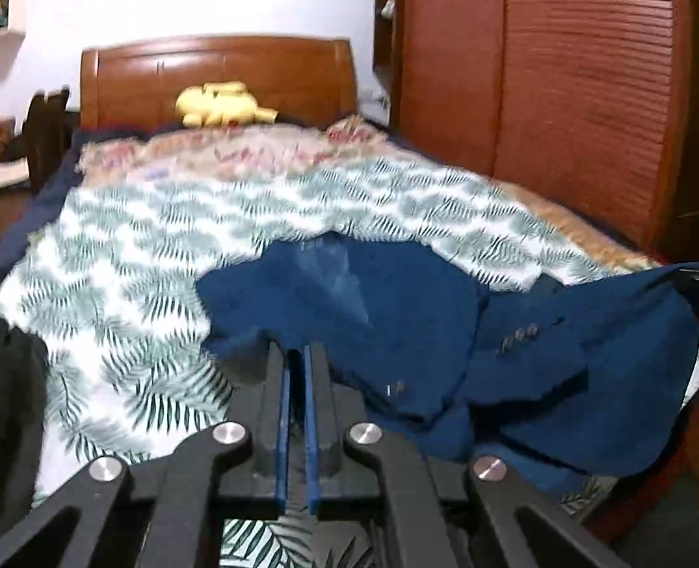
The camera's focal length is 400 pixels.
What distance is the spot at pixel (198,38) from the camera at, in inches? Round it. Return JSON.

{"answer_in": 65}

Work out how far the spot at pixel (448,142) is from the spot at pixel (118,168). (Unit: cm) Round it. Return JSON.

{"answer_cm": 134}

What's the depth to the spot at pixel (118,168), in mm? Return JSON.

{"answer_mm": 1274}

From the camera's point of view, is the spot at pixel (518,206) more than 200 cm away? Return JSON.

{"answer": false}

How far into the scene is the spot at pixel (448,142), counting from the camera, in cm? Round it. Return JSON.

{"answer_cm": 158}

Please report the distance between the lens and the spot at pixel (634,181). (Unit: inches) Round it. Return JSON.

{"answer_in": 33}

